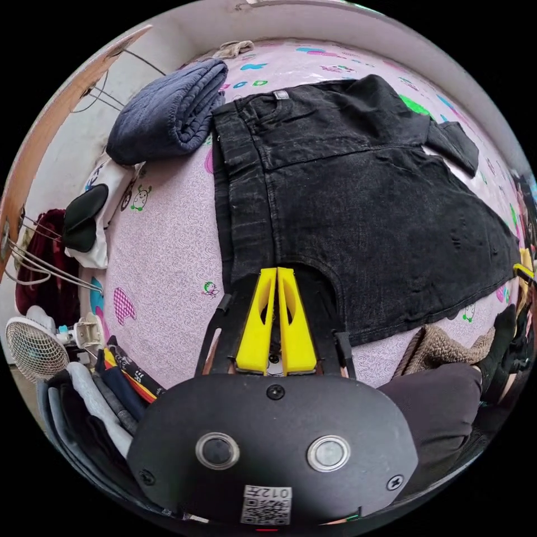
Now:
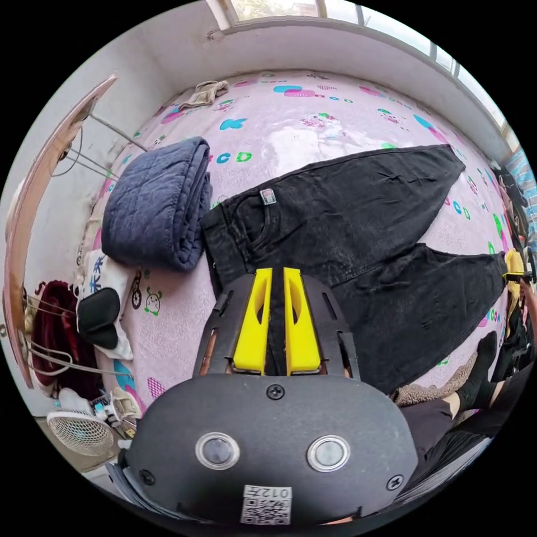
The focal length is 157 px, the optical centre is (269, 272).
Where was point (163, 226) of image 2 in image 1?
[170, 102]
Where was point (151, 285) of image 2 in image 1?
[144, 181]
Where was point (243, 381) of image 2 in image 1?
on the gripper
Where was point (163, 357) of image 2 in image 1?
[134, 257]
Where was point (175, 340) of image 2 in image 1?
[151, 233]
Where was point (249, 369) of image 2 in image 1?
on the gripper
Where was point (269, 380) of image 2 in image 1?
on the gripper
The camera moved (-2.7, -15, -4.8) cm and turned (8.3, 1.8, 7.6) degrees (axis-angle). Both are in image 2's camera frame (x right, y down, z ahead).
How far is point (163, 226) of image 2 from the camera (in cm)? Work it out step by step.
Match in image 1: (170, 102)
Lens distortion: too large to triangulate
Depth by eye ≈ 19.6 cm
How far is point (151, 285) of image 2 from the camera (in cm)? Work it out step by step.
Match in image 1: (144, 181)
Lens distortion: too large to triangulate
Depth by eye ≈ 30.4 cm
